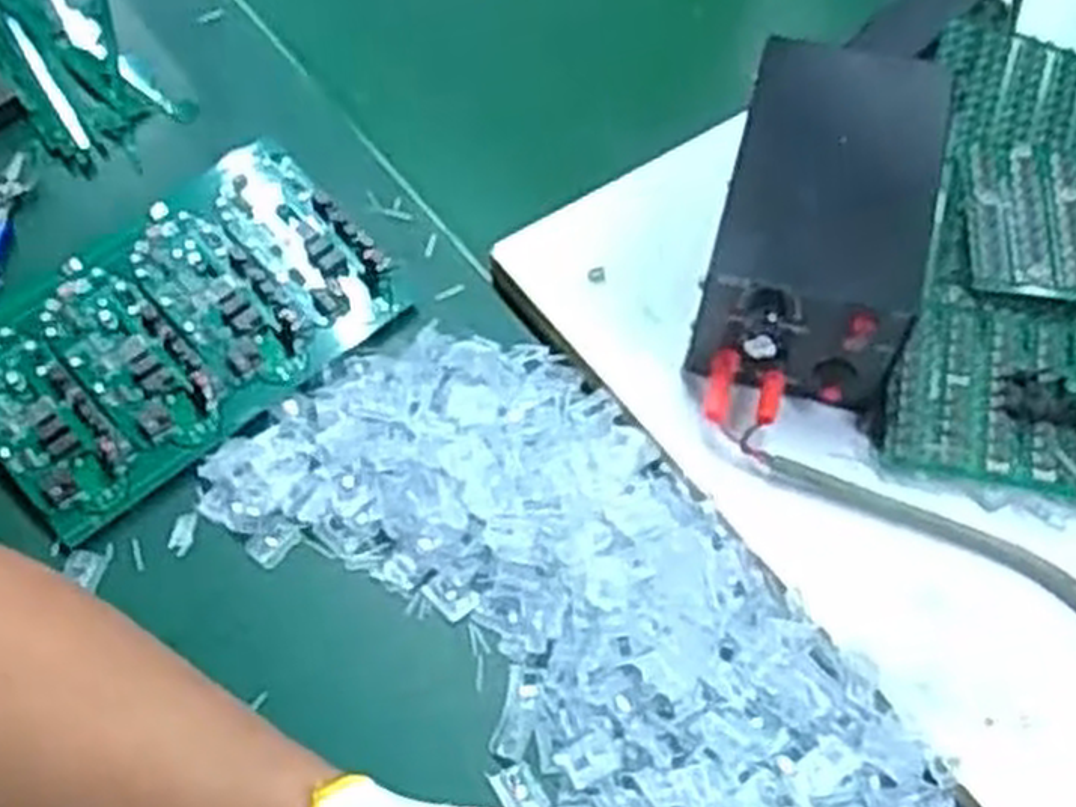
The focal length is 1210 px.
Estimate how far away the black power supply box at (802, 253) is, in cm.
50.3
